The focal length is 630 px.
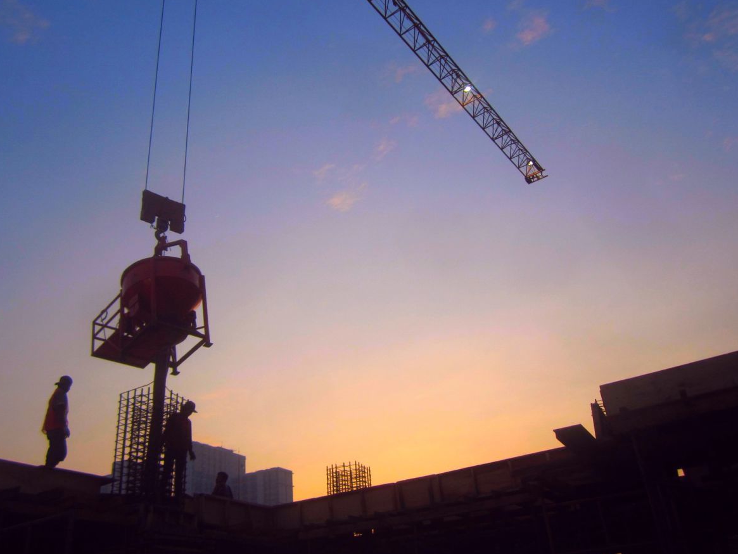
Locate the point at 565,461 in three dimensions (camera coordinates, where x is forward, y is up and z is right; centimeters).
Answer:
(1331, -386, 410)

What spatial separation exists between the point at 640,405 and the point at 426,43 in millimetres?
26765

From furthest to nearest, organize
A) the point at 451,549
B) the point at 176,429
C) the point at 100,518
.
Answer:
the point at 451,549, the point at 176,429, the point at 100,518

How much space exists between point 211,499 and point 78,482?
439cm

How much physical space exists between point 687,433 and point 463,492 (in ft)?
21.5

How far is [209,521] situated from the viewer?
674 inches

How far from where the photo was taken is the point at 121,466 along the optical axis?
18.8 metres

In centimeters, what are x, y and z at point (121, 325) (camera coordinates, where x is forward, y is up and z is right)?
(1669, -129, -657)

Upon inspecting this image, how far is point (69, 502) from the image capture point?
1232cm

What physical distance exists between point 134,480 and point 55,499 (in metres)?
6.14

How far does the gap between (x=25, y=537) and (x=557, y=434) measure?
10834mm

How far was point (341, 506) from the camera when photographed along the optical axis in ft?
61.1

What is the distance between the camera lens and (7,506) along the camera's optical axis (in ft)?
37.6

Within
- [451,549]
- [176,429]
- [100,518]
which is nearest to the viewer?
[100,518]

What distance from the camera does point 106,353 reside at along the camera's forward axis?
17.8 meters

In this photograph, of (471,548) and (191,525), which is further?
(471,548)

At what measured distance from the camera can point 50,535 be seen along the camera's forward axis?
1353 centimetres

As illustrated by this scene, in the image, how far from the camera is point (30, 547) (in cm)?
1340

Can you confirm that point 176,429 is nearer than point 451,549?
Yes

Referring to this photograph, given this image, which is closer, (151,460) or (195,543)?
(195,543)

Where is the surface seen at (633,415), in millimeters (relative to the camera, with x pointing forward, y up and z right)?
(11910, -2584, 4925)

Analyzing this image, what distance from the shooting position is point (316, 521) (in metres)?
19.2

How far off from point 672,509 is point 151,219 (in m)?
15.6
